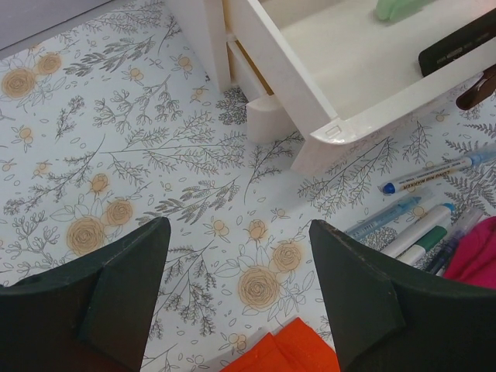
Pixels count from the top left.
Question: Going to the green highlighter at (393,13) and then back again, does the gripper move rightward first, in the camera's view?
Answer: Yes

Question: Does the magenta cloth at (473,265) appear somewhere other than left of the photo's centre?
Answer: Yes

